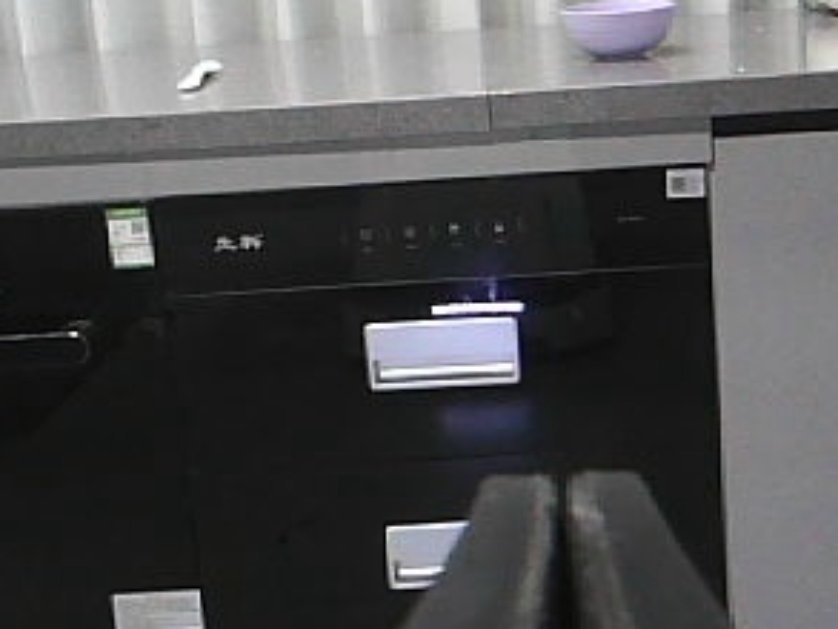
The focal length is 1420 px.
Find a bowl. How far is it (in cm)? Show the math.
Position in the image: (616, 24)
Opposite edges: (564, 31), (670, 31)
Span in the image = 670 - 564 = 106 px
True span ~ 11.8 cm
Distance from the camera = focal length * true span / span in the image = 1420 * 11.8 / 106 = 158.1 cm
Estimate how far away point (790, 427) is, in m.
1.52
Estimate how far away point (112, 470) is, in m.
1.55
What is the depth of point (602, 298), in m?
1.49
